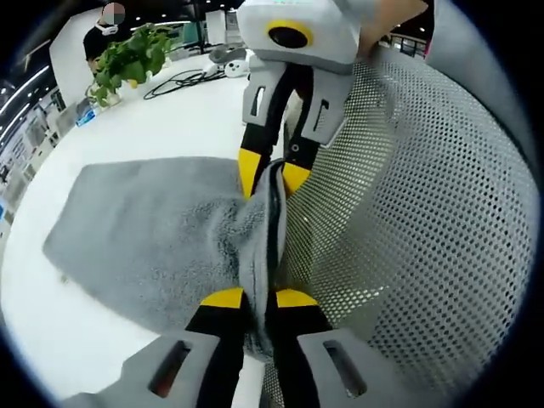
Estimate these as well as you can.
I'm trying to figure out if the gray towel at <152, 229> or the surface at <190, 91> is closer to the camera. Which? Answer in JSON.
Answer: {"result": "gray towel at <152, 229>"}
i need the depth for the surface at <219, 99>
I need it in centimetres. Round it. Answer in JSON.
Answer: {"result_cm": 34}
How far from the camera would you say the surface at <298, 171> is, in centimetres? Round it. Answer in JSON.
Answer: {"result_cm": 14}
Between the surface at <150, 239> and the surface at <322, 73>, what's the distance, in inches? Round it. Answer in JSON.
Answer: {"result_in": 8}
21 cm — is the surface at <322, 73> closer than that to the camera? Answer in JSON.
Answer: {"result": true}
